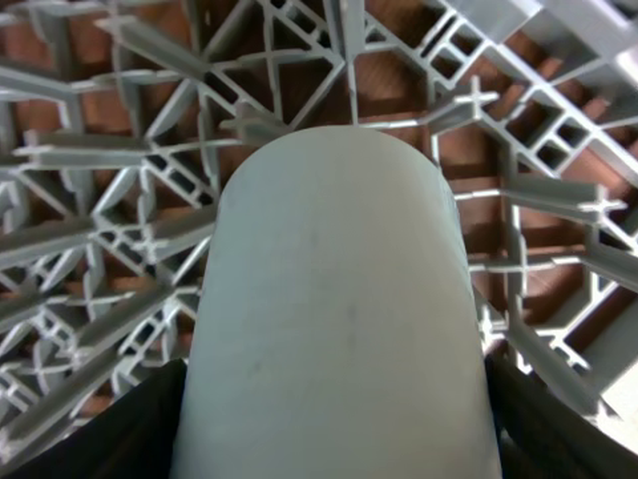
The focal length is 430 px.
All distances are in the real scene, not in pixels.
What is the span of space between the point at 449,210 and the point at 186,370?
0.227ft

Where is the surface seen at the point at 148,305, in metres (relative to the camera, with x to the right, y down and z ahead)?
(-0.083, 0.032, 0.210)

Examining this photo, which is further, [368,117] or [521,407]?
[368,117]

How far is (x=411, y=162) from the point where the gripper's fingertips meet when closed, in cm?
5.6

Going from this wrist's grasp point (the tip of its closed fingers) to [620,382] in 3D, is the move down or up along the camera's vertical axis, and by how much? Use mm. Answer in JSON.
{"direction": "down", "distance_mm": 36}

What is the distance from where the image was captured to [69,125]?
0.224 metres

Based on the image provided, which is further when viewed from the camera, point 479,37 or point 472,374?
point 479,37

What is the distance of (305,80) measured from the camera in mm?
216

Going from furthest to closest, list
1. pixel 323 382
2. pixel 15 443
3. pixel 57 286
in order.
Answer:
pixel 57 286
pixel 15 443
pixel 323 382

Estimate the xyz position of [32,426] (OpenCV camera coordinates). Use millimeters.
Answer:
(-119, 78, 179)

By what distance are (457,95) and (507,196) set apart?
0.300ft

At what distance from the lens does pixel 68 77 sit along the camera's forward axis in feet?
0.731

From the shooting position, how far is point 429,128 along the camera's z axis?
206mm

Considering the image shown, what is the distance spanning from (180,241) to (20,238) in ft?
0.268

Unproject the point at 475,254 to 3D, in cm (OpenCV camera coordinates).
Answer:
(8.3, 0.8, 22.7)

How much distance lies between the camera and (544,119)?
8.26 inches

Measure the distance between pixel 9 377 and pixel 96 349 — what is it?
13.1 cm

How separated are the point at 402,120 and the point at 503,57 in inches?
2.10

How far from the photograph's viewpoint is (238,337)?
0.078 meters

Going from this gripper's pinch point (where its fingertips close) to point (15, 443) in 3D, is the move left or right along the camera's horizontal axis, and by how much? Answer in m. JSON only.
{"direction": "left", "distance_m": 0.121}

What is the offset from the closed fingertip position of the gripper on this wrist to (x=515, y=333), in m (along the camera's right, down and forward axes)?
(0.098, 0.013, 0.121)

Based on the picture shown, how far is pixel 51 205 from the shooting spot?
9.37 inches

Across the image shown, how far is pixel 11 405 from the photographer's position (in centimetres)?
25.6

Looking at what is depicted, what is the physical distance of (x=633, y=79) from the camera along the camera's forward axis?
0.153 meters

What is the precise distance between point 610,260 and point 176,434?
197 millimetres

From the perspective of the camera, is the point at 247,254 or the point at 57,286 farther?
the point at 57,286

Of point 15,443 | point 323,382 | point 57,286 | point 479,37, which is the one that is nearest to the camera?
point 323,382
